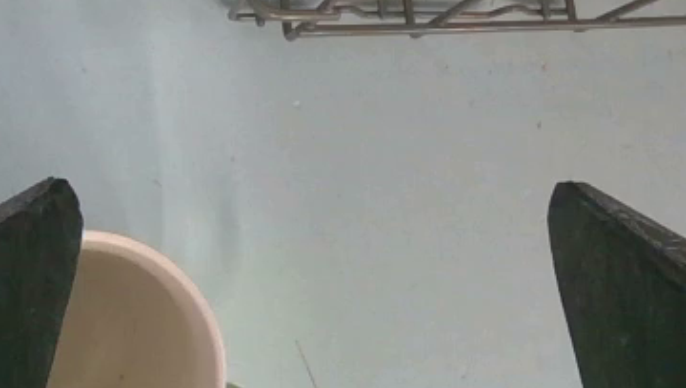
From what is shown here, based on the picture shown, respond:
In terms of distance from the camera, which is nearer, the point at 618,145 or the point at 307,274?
the point at 307,274

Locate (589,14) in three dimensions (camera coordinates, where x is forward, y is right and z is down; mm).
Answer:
(402, 122, -90)

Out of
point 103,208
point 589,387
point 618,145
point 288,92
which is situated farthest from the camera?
point 618,145

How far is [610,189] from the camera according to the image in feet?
1.314

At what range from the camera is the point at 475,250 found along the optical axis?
0.376 meters

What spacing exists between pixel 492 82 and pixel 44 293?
28.5 cm

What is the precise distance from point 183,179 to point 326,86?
7.5cm

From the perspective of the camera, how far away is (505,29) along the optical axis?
38.5 centimetres

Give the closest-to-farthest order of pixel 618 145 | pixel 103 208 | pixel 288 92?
1. pixel 103 208
2. pixel 288 92
3. pixel 618 145

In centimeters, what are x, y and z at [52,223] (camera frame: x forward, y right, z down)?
(13.6, -4.8, 0.5)

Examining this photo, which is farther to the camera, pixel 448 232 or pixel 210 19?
pixel 448 232

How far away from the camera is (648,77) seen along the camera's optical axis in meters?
0.411

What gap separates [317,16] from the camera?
34.5 centimetres

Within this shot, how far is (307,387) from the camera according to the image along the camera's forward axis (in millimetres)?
350

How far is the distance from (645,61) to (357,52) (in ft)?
0.503

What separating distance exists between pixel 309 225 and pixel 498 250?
0.090 metres

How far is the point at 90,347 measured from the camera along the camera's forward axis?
316 mm

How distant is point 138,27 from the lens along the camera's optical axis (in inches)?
13.16

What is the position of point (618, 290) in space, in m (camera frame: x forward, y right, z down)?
(0.117, 0.038, 0.013)

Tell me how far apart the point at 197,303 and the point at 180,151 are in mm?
118

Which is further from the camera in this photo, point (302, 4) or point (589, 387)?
point (302, 4)

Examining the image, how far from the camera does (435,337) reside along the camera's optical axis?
36.8cm
